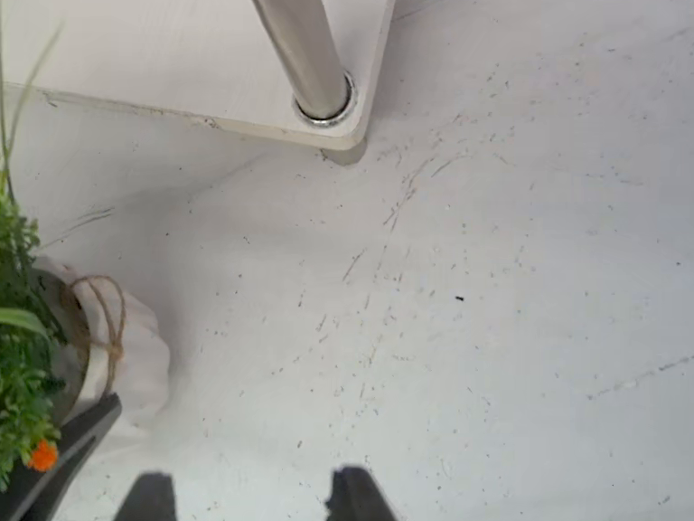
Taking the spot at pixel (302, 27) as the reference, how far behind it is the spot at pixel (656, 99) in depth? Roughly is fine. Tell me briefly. Around 12 cm, I think.
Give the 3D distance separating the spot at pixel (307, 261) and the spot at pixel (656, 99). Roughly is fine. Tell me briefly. 20 cm
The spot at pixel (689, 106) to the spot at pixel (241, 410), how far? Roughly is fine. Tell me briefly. Best guess: 27 cm.
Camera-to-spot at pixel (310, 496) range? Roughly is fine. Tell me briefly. 32 cm or so.
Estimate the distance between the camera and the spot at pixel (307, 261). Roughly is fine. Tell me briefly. Estimated at 35 cm.
